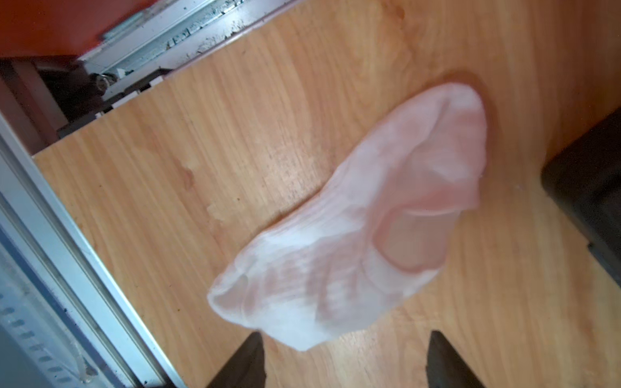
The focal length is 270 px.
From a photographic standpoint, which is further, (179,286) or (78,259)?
(78,259)

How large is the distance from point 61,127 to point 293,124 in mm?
164

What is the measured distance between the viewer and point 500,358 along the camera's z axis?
5.03 inches

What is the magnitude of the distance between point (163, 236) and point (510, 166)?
181mm

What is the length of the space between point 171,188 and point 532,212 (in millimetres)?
174

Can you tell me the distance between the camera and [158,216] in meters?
0.165

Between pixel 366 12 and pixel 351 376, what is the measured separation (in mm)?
179

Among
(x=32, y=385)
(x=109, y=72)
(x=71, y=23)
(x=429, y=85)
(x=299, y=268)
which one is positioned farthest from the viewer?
(x=32, y=385)

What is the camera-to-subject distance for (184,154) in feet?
0.480

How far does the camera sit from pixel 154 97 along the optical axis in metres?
0.141

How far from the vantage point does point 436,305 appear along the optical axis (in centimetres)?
12.8

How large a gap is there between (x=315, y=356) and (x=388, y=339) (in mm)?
47

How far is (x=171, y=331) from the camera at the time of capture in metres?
0.195

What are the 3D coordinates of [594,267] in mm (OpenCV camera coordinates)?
(120, 29, 100)

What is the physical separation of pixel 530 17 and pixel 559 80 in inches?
0.89

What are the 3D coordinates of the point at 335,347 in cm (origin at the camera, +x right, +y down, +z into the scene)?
(1.6, 8.4, 15.7)

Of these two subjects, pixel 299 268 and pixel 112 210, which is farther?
pixel 112 210

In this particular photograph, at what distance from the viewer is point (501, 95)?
9.1cm

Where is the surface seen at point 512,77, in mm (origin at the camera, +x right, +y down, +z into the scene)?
(72, -39, 88)

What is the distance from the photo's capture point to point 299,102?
12.0 centimetres

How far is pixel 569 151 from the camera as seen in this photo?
8.5 cm

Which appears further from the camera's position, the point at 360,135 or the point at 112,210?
the point at 112,210

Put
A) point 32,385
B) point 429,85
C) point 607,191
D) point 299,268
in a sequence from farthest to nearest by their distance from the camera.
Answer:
point 32,385 > point 299,268 > point 429,85 > point 607,191
